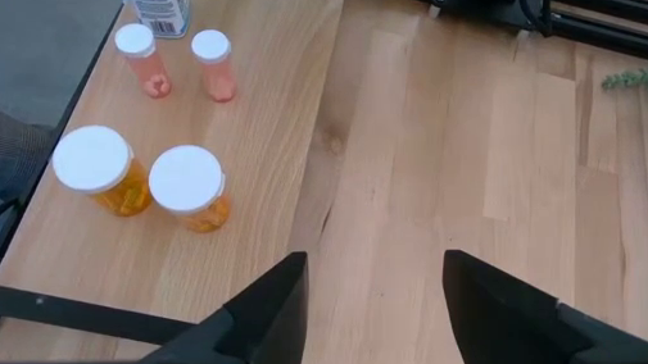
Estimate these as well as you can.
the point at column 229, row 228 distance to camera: 32.7 cm
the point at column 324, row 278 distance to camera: 36.1 cm
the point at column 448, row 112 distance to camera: 43.3 cm
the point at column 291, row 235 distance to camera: 37.3 cm
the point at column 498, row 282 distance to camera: 8.2 cm
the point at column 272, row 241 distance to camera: 32.5 cm
